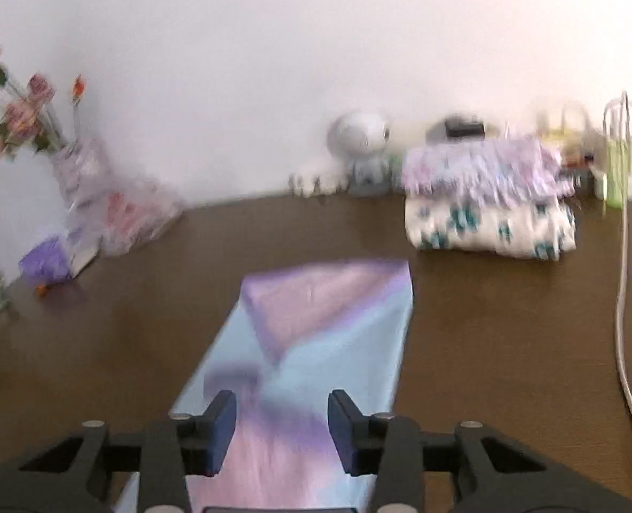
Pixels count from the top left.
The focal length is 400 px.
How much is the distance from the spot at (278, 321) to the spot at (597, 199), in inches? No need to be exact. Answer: I get 18 in.
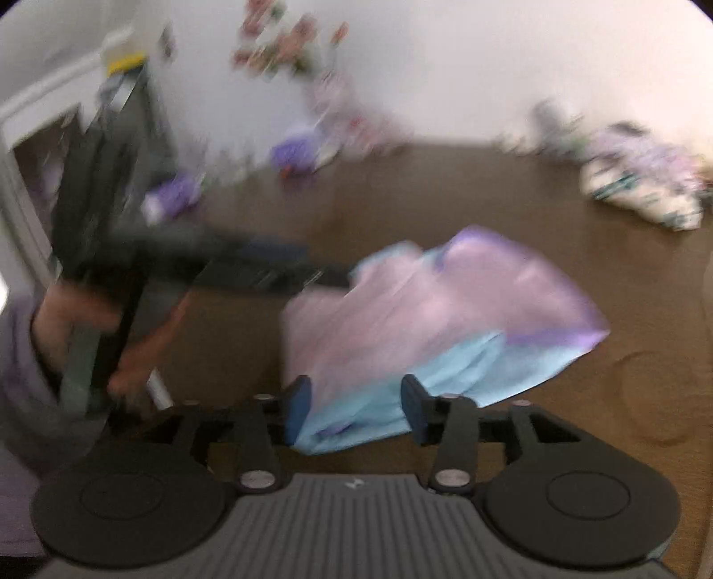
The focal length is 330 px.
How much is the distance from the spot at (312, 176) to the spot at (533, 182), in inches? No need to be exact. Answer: I get 18 in.
